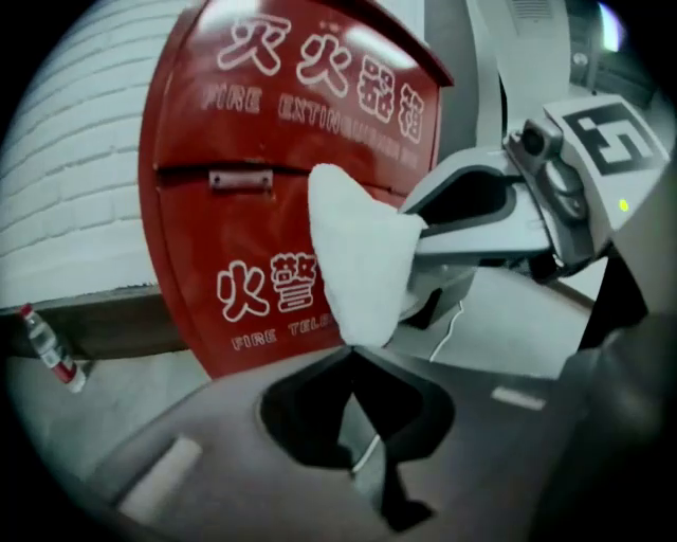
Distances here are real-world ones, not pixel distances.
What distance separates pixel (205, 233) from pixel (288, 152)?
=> about 8.6cm
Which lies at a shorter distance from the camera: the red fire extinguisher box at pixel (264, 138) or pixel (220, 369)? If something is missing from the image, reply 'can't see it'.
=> the red fire extinguisher box at pixel (264, 138)
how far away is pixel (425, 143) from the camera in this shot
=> about 17.9cm
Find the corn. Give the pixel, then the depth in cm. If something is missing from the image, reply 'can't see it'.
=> can't see it
